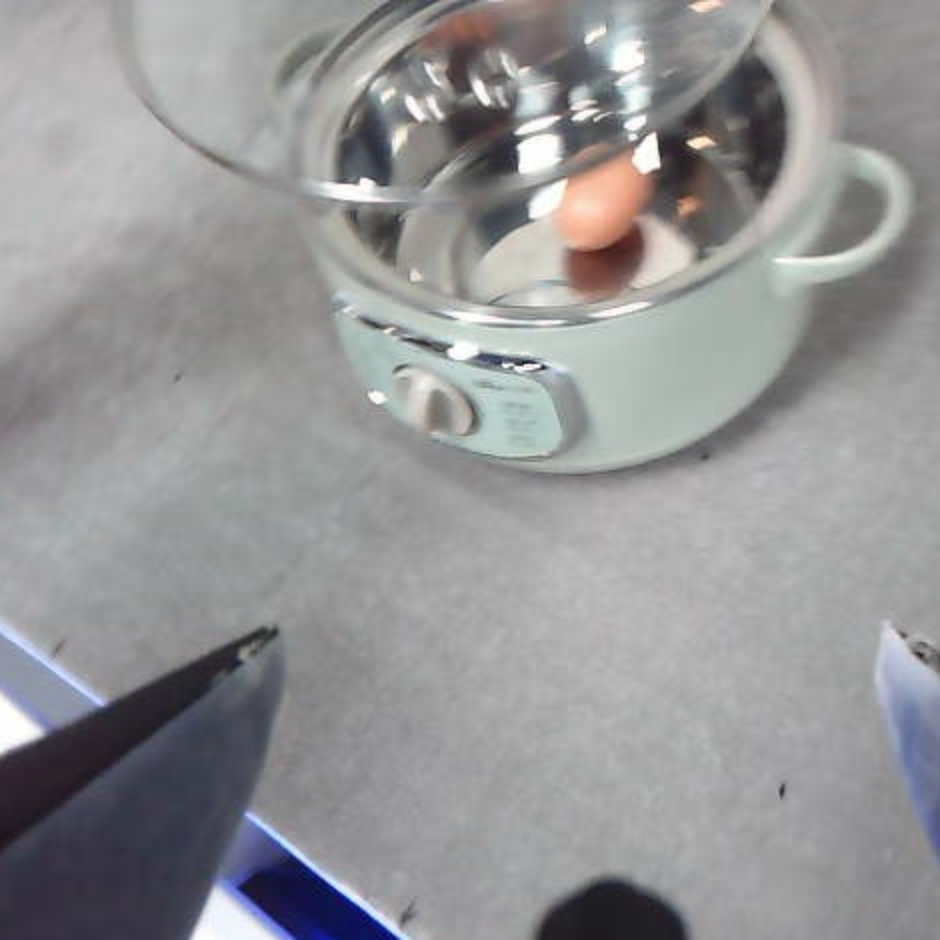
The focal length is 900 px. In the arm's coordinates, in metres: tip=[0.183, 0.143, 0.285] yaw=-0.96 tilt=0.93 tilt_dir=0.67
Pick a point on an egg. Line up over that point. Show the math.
Egg: pixel (607, 203)
Spot straight below the gripper: (640, 899)
Error right in the image ≈ -0.012 m
Error up in the image ≈ 0.321 m
Image right, in the arm's axes = (cos(yaw), sin(yaw)) = (cos(-0.96), sin(-0.96)) = (0.574, -0.819)
Image up, in the arm's axes = (-sin(yaw), cos(yaw)) = (0.819, 0.574)
Move = error right · image right + error up · image up = -0.012 · (0.574, -0.819) + 0.321 · (0.819, 0.574) = (0.256, 0.194) m
Goal = tip + move = (0.183, 0.143) + (0.256, 0.194) = (0.439, 0.337) m
Length of the move = √(0.256² + 0.194²) = 0.321 m
Lined up before the move (within 0.02 m)? 0.321 ≥ 0.02, so no
